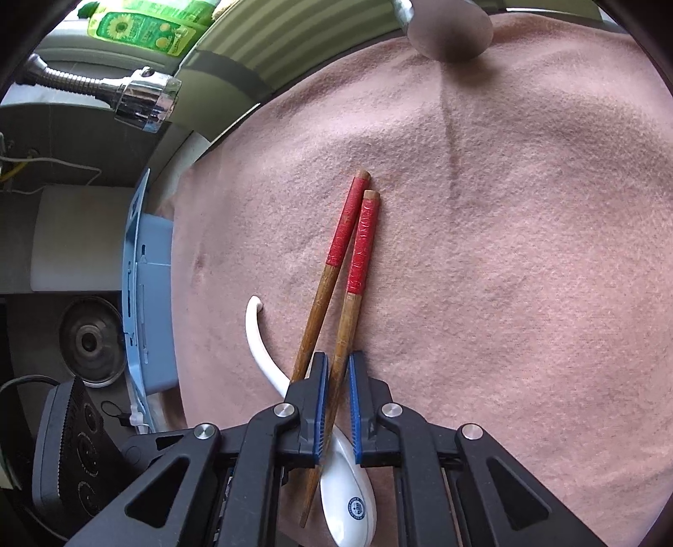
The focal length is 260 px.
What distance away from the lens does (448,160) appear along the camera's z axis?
9.1 centimetres

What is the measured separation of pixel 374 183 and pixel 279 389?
116 mm

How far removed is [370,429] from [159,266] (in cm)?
34.4

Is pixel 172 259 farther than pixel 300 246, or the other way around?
pixel 172 259

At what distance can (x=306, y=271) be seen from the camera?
13.9 centimetres

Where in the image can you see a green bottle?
(147, 25)

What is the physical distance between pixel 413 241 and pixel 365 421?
0.073m

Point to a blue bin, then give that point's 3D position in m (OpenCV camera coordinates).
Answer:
(144, 307), at (-0.253, 0.020, 0.271)

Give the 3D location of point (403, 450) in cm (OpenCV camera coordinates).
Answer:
(1.8, 4.3, 6.1)

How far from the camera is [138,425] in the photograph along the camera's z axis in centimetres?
58.3

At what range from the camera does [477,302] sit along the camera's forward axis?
0.290 ft

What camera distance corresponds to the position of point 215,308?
204 mm

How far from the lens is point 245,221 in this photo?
17.6 cm

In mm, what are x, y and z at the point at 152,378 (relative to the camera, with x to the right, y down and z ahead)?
(-249, 116, 268)

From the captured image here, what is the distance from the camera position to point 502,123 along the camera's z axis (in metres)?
0.074

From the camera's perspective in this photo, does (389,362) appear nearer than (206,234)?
Yes

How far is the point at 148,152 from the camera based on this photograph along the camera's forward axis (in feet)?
1.280

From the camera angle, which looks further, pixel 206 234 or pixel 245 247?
pixel 206 234

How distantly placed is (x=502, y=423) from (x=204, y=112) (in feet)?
1.263
